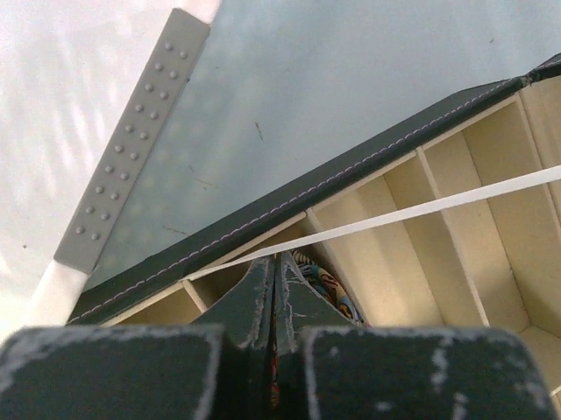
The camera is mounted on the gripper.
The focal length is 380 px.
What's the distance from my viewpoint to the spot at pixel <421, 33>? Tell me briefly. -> The distance between the lens and the spot at pixel <421, 33> is 0.216 m.
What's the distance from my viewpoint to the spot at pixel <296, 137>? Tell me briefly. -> The distance between the lens and the spot at pixel <296, 137> is 0.206 m.
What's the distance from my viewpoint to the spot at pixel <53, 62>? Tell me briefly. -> The distance between the lens and the spot at pixel <53, 62> is 0.172 m.
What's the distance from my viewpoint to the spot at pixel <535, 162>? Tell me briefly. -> The distance between the lens and the spot at pixel <535, 162> is 0.190 m.
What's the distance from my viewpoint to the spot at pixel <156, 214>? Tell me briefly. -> The distance between the lens and the spot at pixel <156, 214> is 0.193 m.
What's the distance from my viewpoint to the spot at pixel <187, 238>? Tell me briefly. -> The distance between the lens and the spot at pixel <187, 238> is 0.195 m.
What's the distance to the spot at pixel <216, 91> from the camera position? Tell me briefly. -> The camera sees the spot at pixel <216, 91> at a depth of 0.193 m.
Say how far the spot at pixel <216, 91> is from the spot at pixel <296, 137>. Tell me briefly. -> Between the spot at pixel <216, 91> and the spot at pixel <296, 137>, the distance is 0.049 m.
